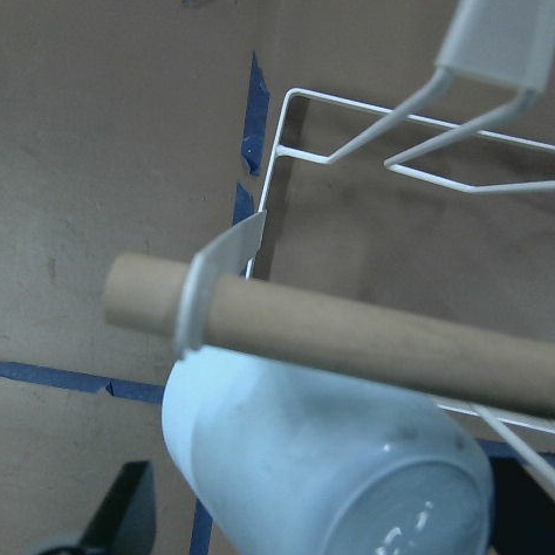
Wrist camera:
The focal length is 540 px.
Query: Is the cup at (309, 463) less than 0.9 inches from where the fingers end? Yes or no?
Result: No
Query: how much to nudge the hand left or right for the wooden peg at (426, 345)
Result: Right by 0.5 inches
Query: how much up/down does the arm need to go, in the gripper's frame, to face the wooden peg at (426, 345) straight on
Result: Up by 2.1 inches
Query: Can you tell how far the wooden peg at (426, 345) is from the camera?
Result: 3.5 inches
